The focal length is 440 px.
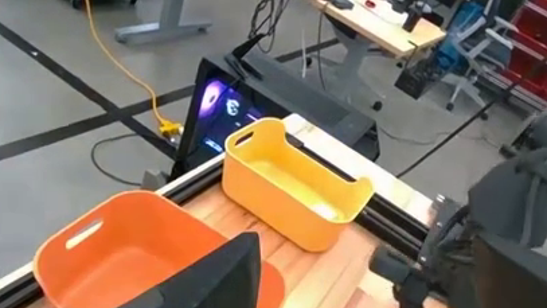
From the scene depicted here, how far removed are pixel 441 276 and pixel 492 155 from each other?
3193 mm

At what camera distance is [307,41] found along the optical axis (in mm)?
3412

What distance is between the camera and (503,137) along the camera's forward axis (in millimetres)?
3468

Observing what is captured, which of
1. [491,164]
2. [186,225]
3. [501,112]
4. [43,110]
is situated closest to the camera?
[186,225]

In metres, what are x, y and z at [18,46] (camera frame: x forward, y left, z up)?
(2.302, 1.221, 0.514)

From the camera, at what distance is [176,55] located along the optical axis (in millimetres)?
2767

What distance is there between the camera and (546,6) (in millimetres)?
3415

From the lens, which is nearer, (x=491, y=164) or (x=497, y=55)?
(x=491, y=164)

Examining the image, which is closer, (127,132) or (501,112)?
(127,132)

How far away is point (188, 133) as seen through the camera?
1508 mm

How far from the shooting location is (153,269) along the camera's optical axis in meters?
0.493

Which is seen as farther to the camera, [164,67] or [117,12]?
[117,12]

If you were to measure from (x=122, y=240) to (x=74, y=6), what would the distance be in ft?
8.840

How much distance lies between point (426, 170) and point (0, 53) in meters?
2.340

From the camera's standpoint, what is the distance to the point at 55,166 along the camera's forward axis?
1759mm

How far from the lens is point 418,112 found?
3.268 m

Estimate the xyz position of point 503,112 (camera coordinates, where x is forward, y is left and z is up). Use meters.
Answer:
(3.838, -2.143, 0.393)

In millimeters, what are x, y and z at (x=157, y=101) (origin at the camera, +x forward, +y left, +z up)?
(2309, 572, 260)

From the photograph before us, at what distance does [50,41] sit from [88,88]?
0.440 meters

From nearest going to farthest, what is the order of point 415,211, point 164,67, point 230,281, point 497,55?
point 230,281 < point 415,211 < point 164,67 < point 497,55

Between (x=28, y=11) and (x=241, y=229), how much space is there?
2.521 metres

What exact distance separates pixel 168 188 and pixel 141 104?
5.764 ft

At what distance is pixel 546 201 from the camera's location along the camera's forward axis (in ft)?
0.949
